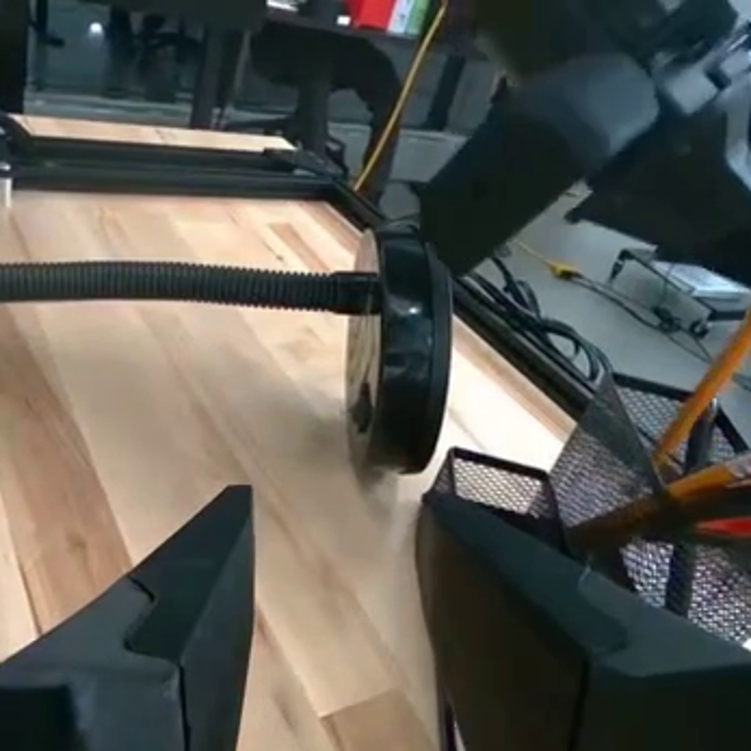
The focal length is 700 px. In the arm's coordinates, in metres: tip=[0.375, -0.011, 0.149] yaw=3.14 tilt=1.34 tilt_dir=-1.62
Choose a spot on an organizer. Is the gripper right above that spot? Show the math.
Organizer: pixel (743, 576)
Where the gripper would land: below the picture
Offset right in the picture ≈ 0.173 m
Offset up in the picture ≈ 0.087 m
Picture right, in the arm's axes = (cos(yaw), sin(yaw)) = (cos(3.14), sin(3.14)) = (-1.000, 0.002)
Picture up, in the arm's axes = (-sin(yaw), cos(yaw)) = (-0.002, -1.000)
Move = offset right × picture right + offset up × picture up = 0.173 × (-1.000, 0.002) + 0.087 × (-0.002, -1.000) = (-0.173, -0.087) m
New position = tip + move = (0.375, -0.011) + (-0.173, -0.087) = (0.202, -0.098) m
Distance to move = √((-0.173)² + (-0.087)²) = 0.194 m
Lined up (within 0.02 m)? 0.194 ≥ 0.02, so no
